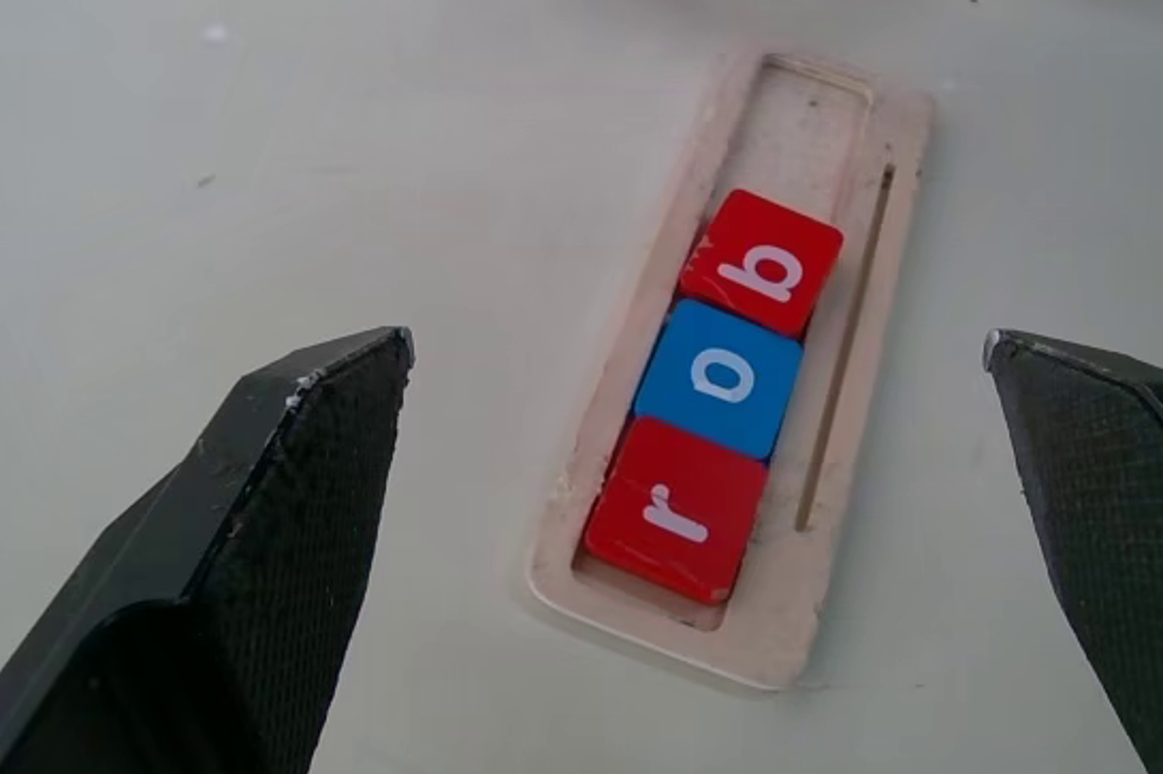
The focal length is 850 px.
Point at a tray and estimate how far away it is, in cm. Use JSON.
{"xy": [848, 135], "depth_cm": 23.3}
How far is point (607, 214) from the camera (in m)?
0.21
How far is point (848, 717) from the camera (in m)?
0.16
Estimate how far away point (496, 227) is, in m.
0.21
